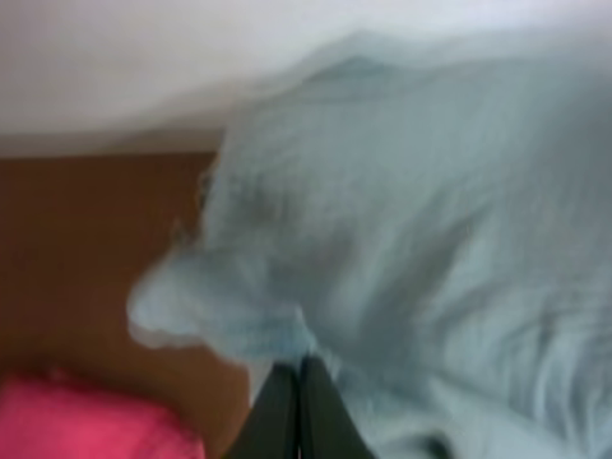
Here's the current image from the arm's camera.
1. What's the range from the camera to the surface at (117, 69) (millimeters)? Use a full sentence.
The surface at (117, 69) sits 482 millimeters from the camera.
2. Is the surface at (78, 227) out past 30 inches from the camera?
nope
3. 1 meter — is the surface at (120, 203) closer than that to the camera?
yep
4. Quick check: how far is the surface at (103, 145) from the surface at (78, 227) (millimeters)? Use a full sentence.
Between the surface at (103, 145) and the surface at (78, 227), the distance is 117 millimeters.
